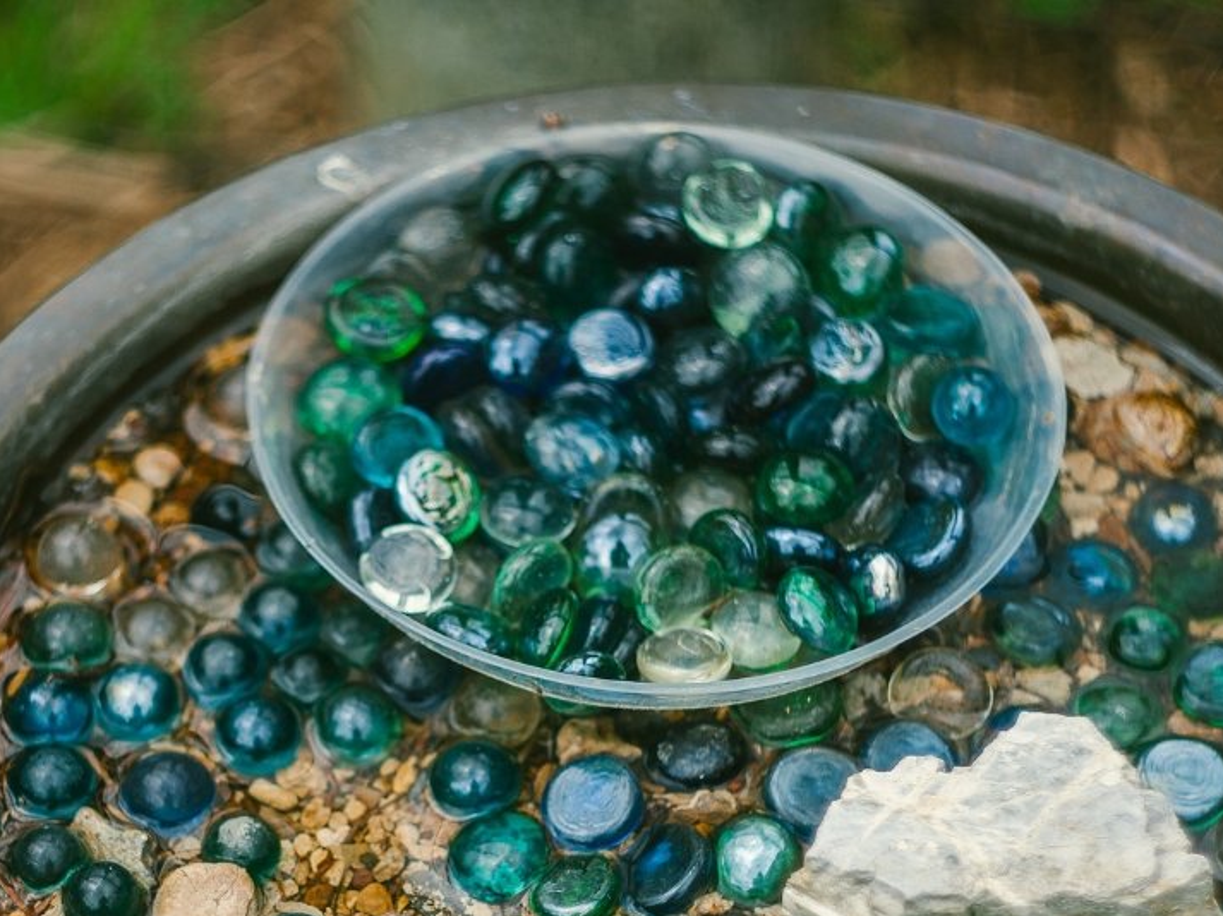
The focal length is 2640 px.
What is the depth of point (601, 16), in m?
0.717
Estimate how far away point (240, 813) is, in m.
0.525
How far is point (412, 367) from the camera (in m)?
0.537
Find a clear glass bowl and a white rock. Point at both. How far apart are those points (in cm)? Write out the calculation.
Clear glass bowl: pixel (779, 160), depth ≈ 55.3 cm
White rock: pixel (1007, 875), depth ≈ 47.3 cm
Gap in the image plane ≈ 14.9 cm
Depth gap = 55.3 − 47.3 = 8.0 cm
Straight-line distance = √(gap in the image plane² + depth gap²) = √(14.9² + 8.0²) = 16.9 cm
